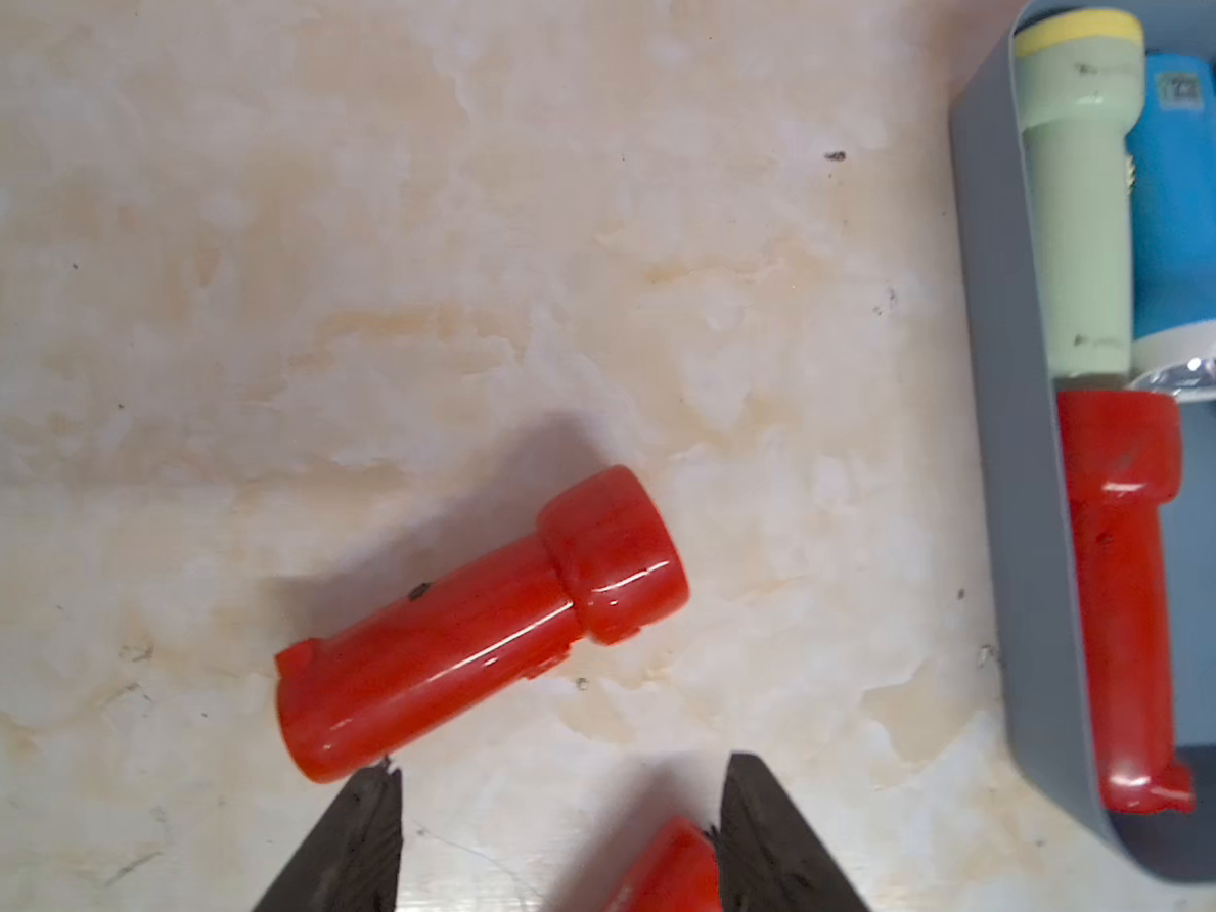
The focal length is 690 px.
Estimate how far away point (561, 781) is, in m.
0.221
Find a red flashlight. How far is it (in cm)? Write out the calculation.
Location: (592, 575)
Edges: (285, 739), (664, 526)
Apparent size = sqrt((664 - 285)**2 + (739 - 526)**2) = 435 px
Actual size ~ 11.7 cm
Depth = focal length * actual size / apparent size = 690 * 11.7 / 435 = 18.6 cm
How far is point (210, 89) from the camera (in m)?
0.245
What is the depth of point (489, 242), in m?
0.246
